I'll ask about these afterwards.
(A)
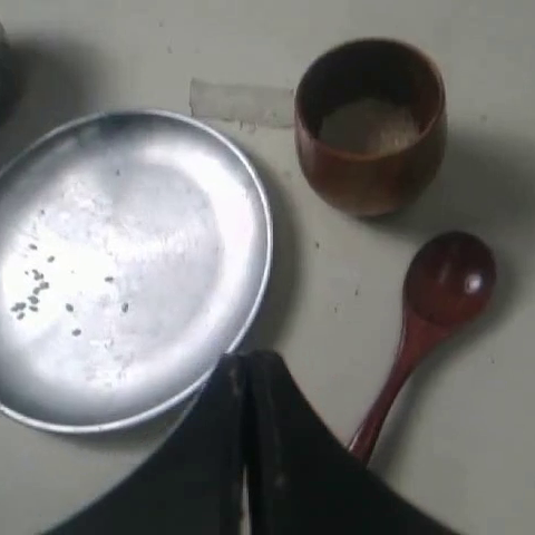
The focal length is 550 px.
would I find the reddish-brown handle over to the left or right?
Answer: right
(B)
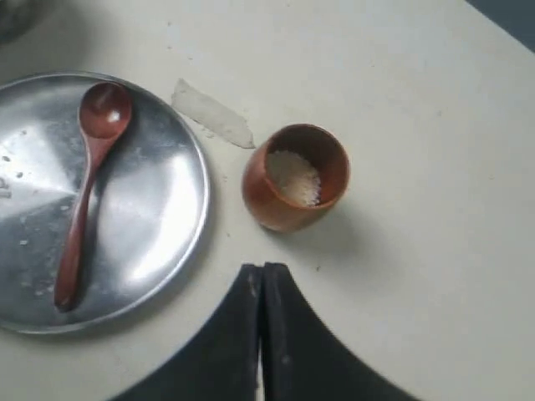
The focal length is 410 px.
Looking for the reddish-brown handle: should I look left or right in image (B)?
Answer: left
